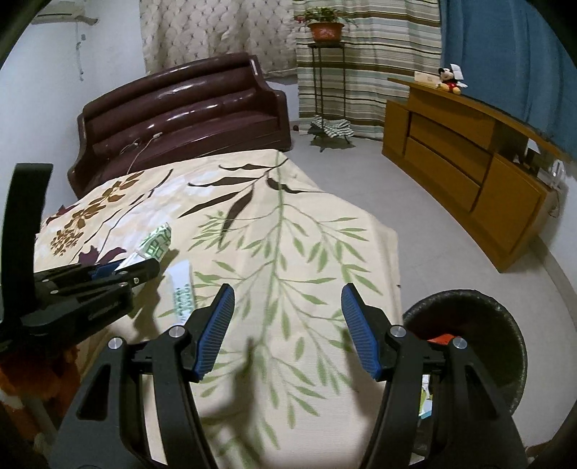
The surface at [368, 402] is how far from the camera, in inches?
The camera is 3.9 inches from the surface at [368, 402].
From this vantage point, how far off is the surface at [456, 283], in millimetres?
About 764 millimetres.
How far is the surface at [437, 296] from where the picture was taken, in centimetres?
26.3 centimetres.
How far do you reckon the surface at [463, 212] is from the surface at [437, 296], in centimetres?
Close to 106.2 centimetres.
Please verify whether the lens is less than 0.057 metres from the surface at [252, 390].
no
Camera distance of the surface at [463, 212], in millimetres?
Its depth is about 966 millimetres.
